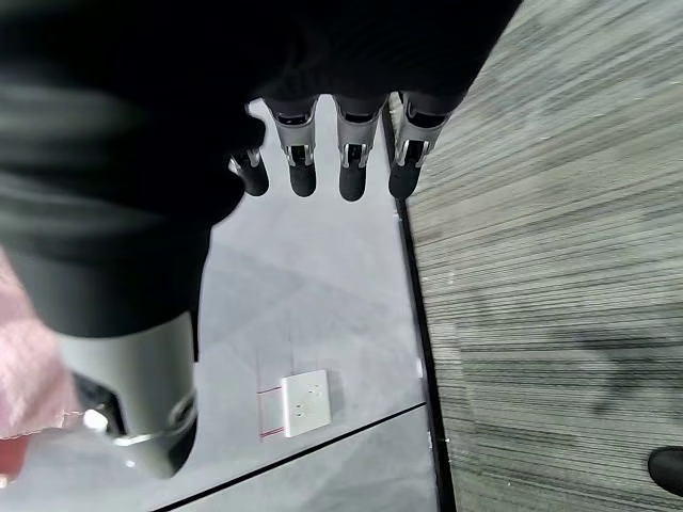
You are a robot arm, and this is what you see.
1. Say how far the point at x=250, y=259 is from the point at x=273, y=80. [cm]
45.2 centimeters
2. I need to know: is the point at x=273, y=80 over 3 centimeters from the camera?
yep
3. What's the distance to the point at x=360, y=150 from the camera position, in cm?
15.4 centimeters
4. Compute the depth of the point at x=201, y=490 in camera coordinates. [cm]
40.7 centimeters
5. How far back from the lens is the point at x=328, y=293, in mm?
591 millimeters
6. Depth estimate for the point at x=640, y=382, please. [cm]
51.7 centimeters
